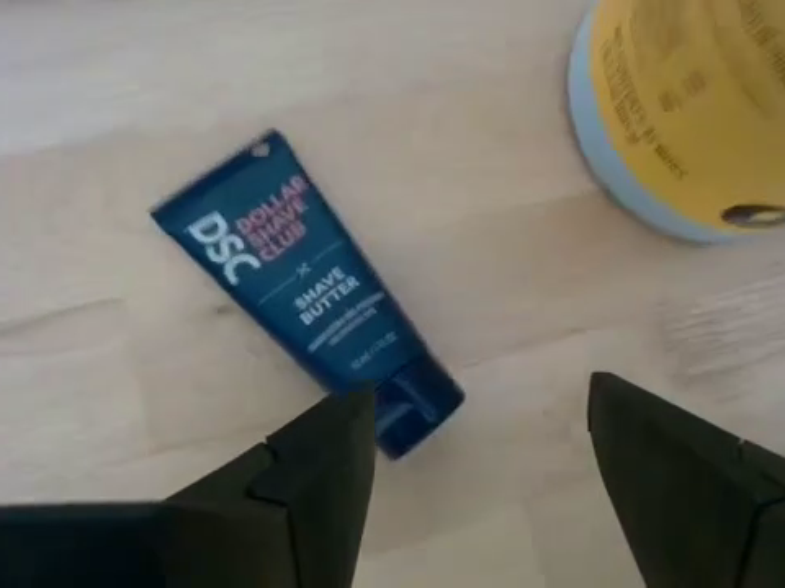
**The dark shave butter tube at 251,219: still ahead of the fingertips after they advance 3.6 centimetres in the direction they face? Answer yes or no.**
yes

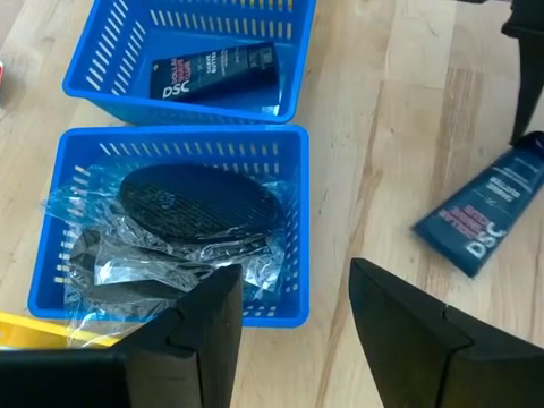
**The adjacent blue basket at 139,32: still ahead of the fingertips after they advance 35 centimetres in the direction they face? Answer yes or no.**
no

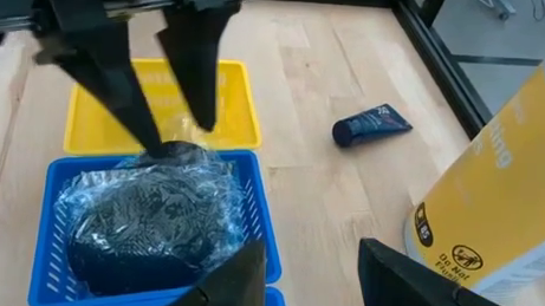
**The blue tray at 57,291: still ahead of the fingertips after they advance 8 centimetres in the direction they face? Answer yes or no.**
yes

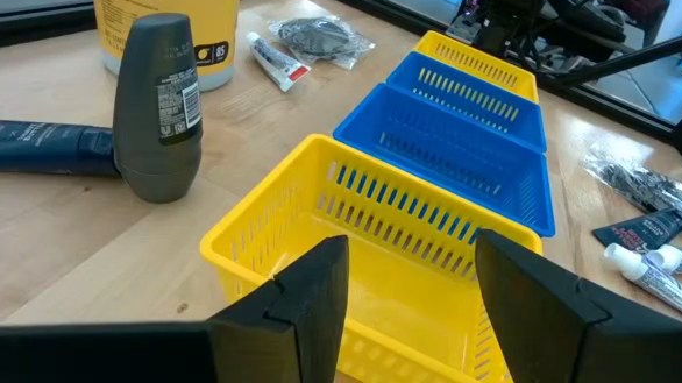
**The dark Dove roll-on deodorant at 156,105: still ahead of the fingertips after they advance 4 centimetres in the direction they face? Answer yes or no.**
yes

